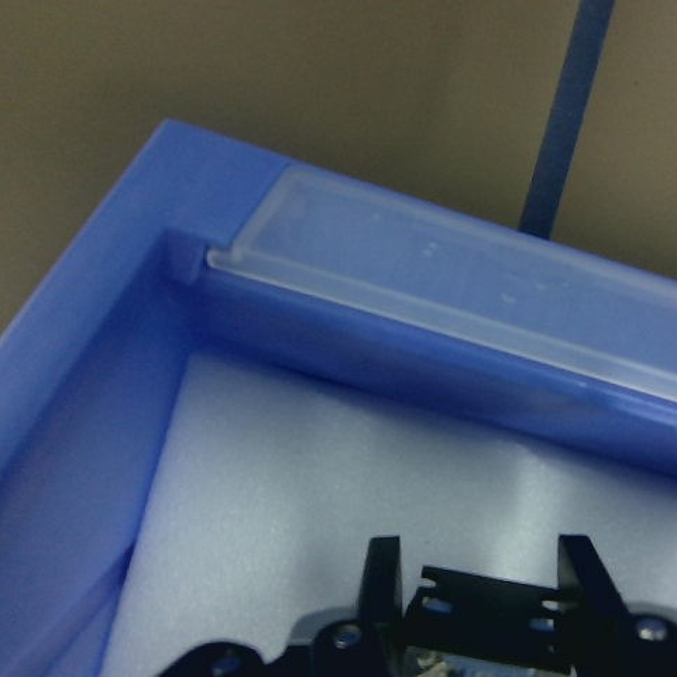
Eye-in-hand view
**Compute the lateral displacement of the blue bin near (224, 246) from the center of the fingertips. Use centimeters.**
left by 5.1cm

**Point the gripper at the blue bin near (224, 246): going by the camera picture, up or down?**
up

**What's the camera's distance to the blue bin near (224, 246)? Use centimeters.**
approximately 12.6cm

